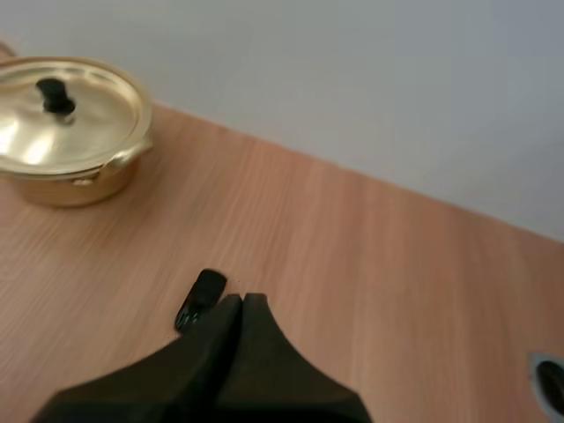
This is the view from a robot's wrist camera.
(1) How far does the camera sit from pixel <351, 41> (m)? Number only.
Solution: 0.348
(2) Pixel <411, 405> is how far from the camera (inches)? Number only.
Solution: 12.4
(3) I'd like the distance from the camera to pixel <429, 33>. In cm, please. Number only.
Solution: 32.5
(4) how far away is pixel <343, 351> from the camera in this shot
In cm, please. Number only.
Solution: 33.0
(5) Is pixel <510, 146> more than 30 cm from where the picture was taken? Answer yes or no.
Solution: yes
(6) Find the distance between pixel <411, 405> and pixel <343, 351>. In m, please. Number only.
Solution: 0.078
